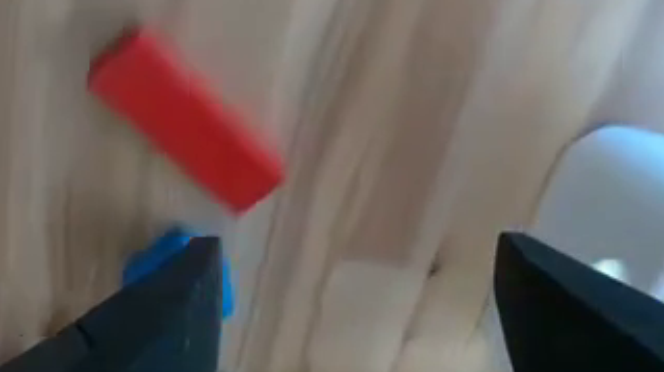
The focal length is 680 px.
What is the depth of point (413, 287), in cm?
31.3
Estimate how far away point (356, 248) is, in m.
0.296
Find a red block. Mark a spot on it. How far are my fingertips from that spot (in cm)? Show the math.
Where the fingertips would meet: at (364, 262), depth ≈ 10.9 cm
Red block: at (144, 82), depth ≈ 22.7 cm
Forward = object depth − fingertip depth = 22.7 − 10.9 = 11.8 cm
Right of the fingertips ≈ -6.3 cm
Down from the fingertips ≈ -4.1 cm
Total distance = √(forward² + right² + down²) = √(11.8² + (-6.3)² + (-4.1)²) = 14.0 cm
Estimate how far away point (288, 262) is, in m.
0.293
